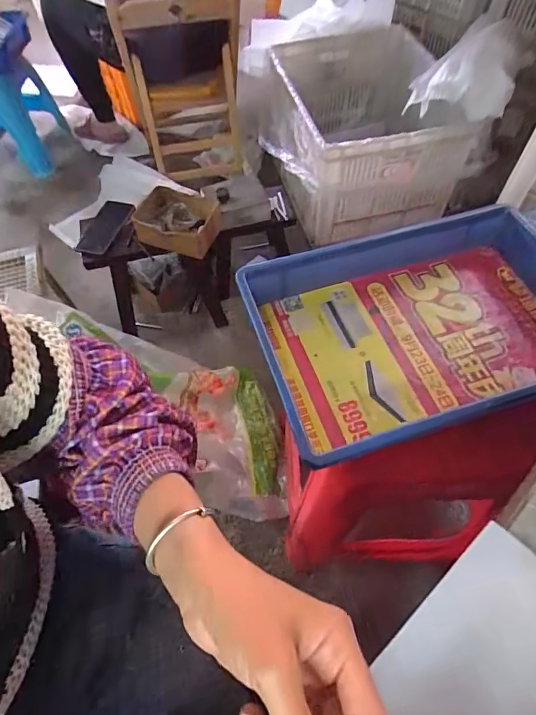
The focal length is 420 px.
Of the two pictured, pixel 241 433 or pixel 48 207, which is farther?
pixel 48 207

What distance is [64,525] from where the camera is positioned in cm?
43.6

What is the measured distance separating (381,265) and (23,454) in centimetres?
53.0

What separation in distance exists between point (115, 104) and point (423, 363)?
1.600 meters

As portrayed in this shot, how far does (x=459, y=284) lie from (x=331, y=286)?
7.56 inches

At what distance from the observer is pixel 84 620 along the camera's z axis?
0.385m

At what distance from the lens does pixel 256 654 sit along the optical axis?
20.0cm

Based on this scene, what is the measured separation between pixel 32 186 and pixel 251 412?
3.892ft

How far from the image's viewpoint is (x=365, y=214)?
4.238 feet

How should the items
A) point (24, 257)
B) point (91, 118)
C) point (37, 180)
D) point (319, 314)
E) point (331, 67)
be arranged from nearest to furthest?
point (319, 314), point (24, 257), point (331, 67), point (37, 180), point (91, 118)

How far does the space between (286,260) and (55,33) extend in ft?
5.186

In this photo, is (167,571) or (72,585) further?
(72,585)

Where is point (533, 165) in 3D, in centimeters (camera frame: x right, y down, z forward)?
(54.8, -39.6, 87.0)

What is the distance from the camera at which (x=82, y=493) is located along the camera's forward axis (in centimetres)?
30.0

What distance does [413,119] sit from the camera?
117.7 cm

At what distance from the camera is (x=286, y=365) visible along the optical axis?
578 millimetres

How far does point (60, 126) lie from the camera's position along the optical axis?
1.630 metres

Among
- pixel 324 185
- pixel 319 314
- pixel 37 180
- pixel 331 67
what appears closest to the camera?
pixel 319 314

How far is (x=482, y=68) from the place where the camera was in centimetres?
102.4

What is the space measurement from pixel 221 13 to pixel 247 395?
1.141 m

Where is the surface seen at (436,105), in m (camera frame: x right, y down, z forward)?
(0.444, -0.663, 1.111)

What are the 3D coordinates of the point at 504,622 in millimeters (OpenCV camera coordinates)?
(152, 169, 270)

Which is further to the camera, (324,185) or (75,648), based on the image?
(324,185)
